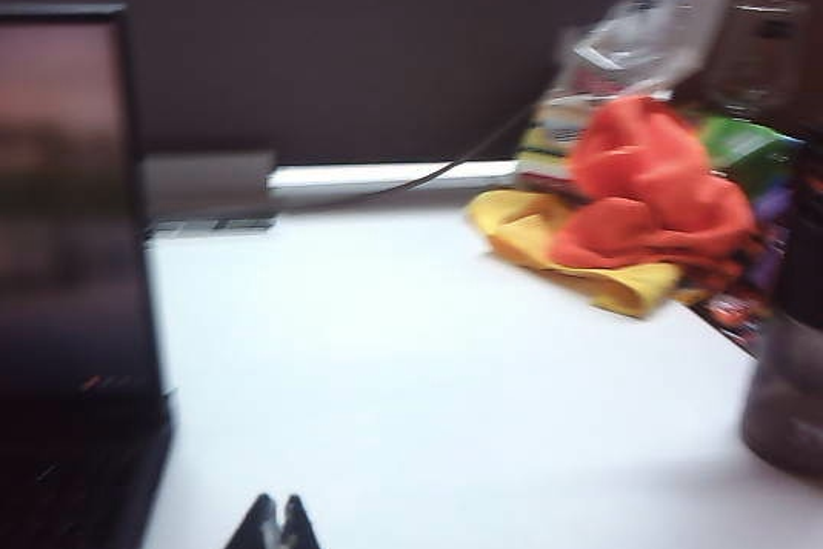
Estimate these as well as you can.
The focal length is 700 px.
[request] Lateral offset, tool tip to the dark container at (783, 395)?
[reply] Around 26.0 cm to the right.
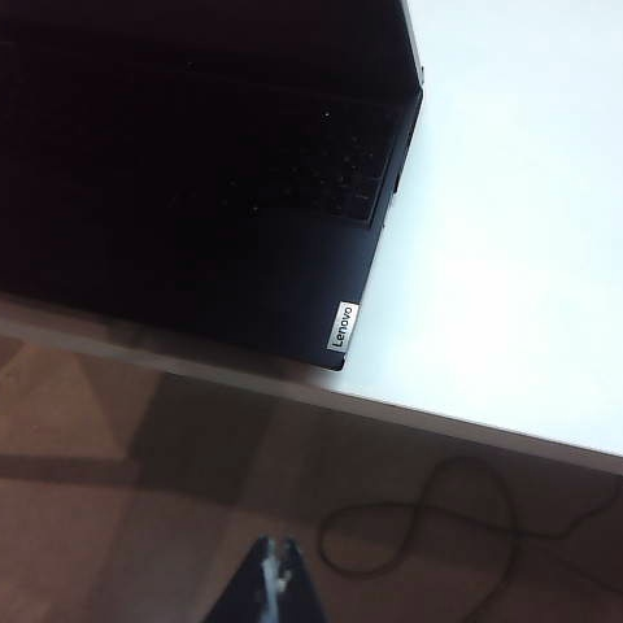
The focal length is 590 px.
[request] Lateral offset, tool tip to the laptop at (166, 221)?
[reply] Around 9.8 cm to the left.
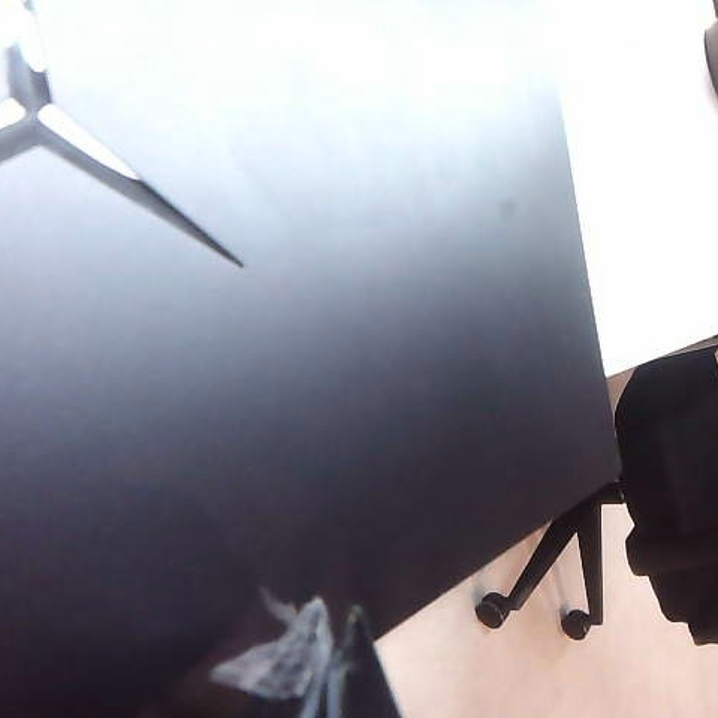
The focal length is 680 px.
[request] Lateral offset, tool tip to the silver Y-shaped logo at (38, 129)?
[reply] Around 4.4 cm to the left.
